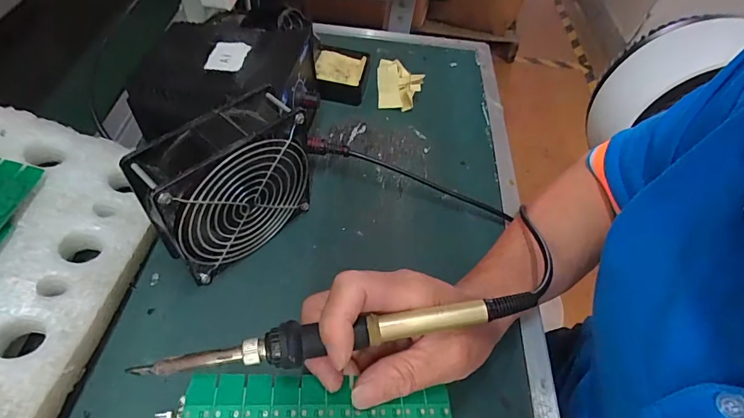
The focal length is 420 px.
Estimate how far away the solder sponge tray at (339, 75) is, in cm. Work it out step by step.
Edge pixels: (345, 49), (335, 102)
Physical size ≈ 6.4 cm
Size in the image = √((345 - 335)² + (102 - 49)²) = 54 px
Depth = focal length × physical size / size in the image = 420 × 6.4 / 54 = 49.8 cm
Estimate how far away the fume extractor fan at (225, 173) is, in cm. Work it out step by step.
Edge pixels: (144, 211), (308, 116)
Physical size ≈ 14.4 cm
Size in the image = √((308 - 144)² + (211 - 116)²) = 190 px
Depth = focal length × physical size / size in the image = 420 × 14.4 / 190 = 31.8 cm
